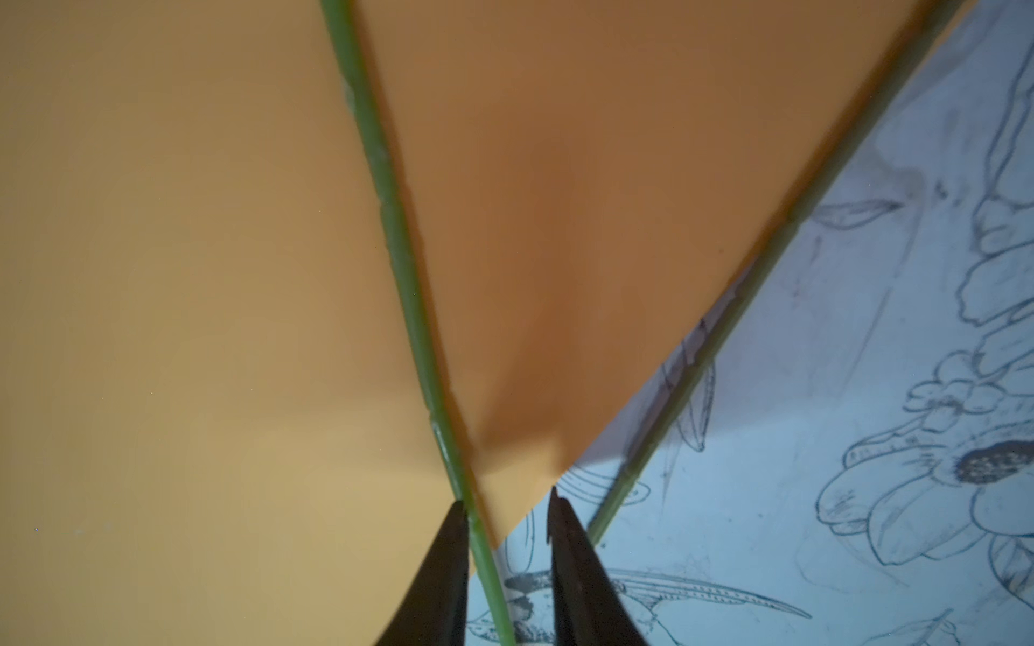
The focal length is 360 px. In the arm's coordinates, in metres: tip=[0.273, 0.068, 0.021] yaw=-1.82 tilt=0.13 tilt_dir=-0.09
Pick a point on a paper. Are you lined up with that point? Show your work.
Paper: pixel (827, 514)
Spot straight below the gripper: (504, 481)
Offset right in the image ≈ 0.100 m
Offset up in the image ≈ -0.014 m
Image right, in the arm's axes = (cos(yaw), sin(yaw)) = (cos(-1.82), sin(-1.82)) = (-0.247, -0.969)
Image up, in the arm's axes = (-sin(yaw), cos(yaw)) = (0.969, -0.247)
Move = offset right × image right + offset up × image up = 0.100 × (-0.247, -0.969) + (-0.014) × (0.969, -0.247) = (-0.038, -0.093) m
New position = tip + move = (0.273, 0.068) + (-0.038, -0.093) = (0.235, -0.025) m
Distance to move = √((-0.038)² + (-0.093)²) = 0.100 m
Lined up (within 0.02 m)? 0.100 ≥ 0.02, so no
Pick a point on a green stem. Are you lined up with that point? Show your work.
Green stem: pixel (425, 355)
Spot straight below the gripper: (504, 481)
Offset right in the image ≈ -0.020 m
Offset up in the image ≈ 0.039 m
Image right, in the arm's axes = (cos(yaw), sin(yaw)) = (cos(-1.82), sin(-1.82)) = (-0.247, -0.969)
Image up, in the arm's axes = (-sin(yaw), cos(yaw)) = (0.969, -0.247)
Move = offset right × image right + offset up × image up = -0.020 × (-0.247, -0.969) + 0.039 × (0.969, -0.247) = (0.043, 0.010) m
New position = tip + move = (0.273, 0.068) + (0.043, 0.010) = (0.316, 0.078) m
Distance to move = √(0.043² + 0.010²) = 0.044 m
Lined up (within 0.02 m)? 0.044 ≥ 0.02, so no
